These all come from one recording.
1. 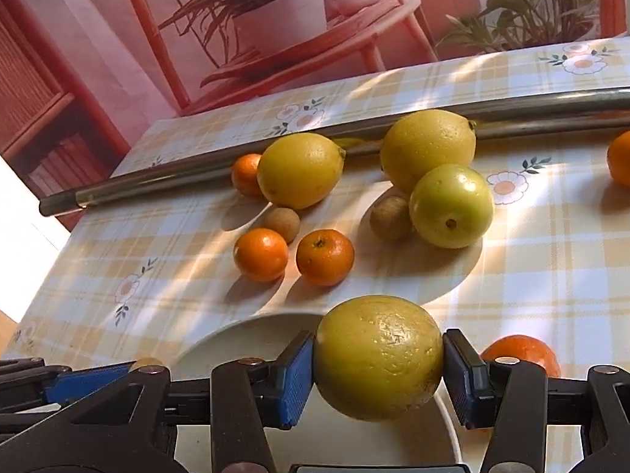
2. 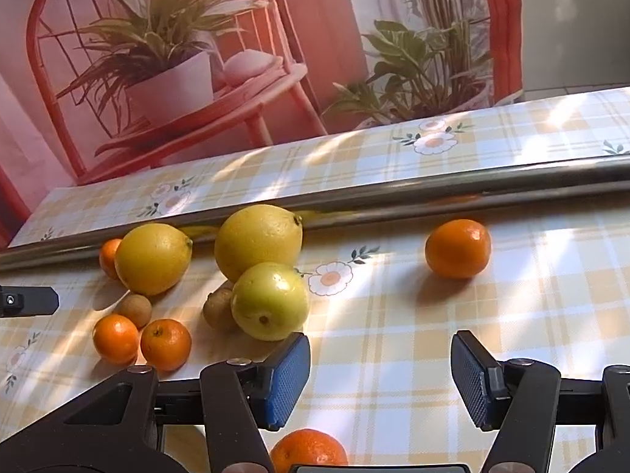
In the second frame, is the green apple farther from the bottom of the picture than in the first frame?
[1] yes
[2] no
2

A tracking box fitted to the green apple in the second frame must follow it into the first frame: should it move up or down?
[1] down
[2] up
2

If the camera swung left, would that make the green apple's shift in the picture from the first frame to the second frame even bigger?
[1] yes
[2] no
2

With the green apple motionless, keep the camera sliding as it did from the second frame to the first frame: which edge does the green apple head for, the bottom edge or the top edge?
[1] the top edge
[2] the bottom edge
1

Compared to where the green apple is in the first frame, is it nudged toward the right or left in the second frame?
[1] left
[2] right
1

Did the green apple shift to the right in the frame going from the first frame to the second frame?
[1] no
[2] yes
1

